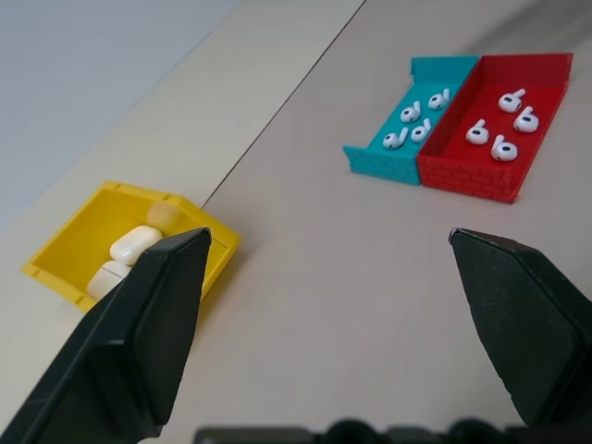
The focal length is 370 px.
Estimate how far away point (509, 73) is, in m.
0.333
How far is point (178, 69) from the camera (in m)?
0.753
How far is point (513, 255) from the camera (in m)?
0.075
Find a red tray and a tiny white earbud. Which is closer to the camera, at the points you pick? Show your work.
Red tray: pixel (457, 166), depth: about 26.8 cm
Tiny white earbud: pixel (511, 102), depth: about 31.5 cm
Compare the depths: 26.8 < 31.5
Answer: red tray
